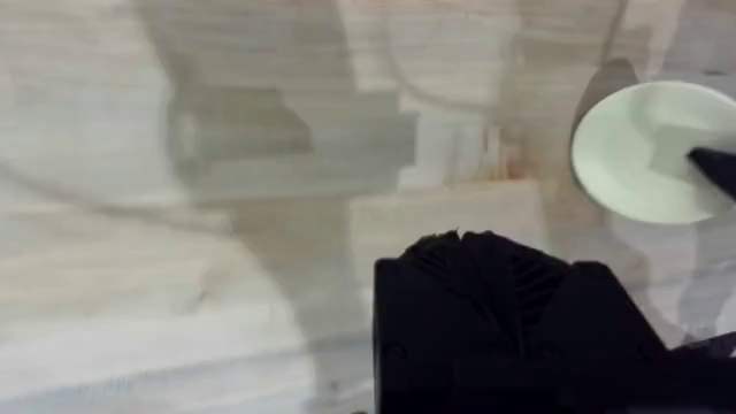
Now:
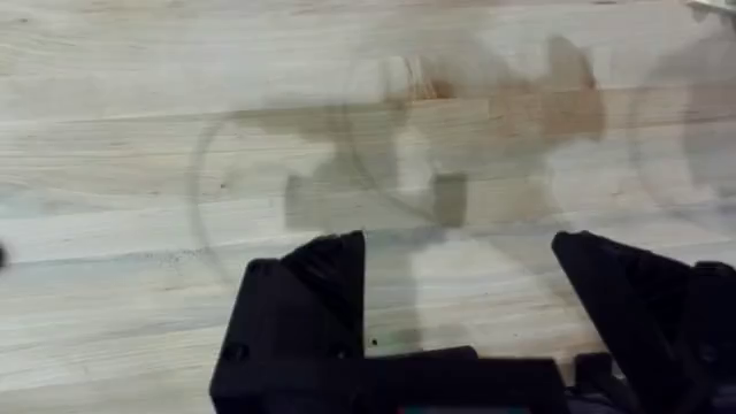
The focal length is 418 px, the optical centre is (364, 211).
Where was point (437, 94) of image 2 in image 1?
[508, 175]
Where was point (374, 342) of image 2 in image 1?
out of view
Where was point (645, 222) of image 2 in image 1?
[647, 290]
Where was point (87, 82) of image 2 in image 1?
out of view
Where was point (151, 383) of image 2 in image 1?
out of view
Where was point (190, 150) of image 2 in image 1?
[154, 256]
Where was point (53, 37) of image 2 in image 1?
out of view
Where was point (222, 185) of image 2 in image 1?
[205, 298]
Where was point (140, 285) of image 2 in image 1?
out of view
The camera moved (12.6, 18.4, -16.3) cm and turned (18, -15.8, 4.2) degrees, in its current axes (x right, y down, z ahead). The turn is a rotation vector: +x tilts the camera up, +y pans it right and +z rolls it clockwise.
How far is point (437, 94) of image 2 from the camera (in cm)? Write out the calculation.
Same point in image 1: (508, 175)
Lens distortion: small
Corrected for the turn = (508, 175) rotated by (-18, 15.8, -4.2) degrees = (662, 296)
Disparity in x = 662 - 437 = 225 px
Pixels from centre = 662 - 364 = 298 px
Depth = (focal length * move right - pixels from centre * move ahead) / disparity = (418 * 12.6 - 298 * (-16.3)) / 225 = (5266.8 - (-4857.4)) / 225 = 10124.2 / 225 = 45.0 cm
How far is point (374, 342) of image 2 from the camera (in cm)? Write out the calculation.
Same point in image 1: out of view, so can't triangulate
Depth by eye ≈ 48.6 cm
